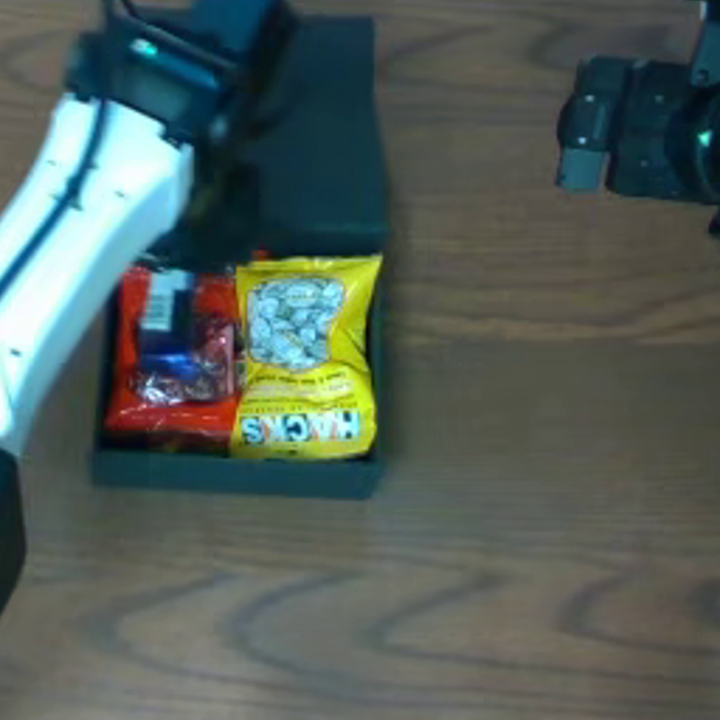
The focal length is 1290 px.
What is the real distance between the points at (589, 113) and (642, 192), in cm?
4.9
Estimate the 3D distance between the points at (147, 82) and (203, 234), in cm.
18.3
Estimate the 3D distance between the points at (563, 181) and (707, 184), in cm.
7.9
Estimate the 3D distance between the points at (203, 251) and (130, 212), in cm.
21.2
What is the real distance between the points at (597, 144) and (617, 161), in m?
0.020
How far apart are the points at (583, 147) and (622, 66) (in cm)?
4.4
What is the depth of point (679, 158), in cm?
63.3
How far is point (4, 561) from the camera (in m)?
0.548
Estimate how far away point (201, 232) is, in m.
0.759
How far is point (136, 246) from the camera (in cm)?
59.3
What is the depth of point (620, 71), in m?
0.653
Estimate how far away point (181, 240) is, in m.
0.763
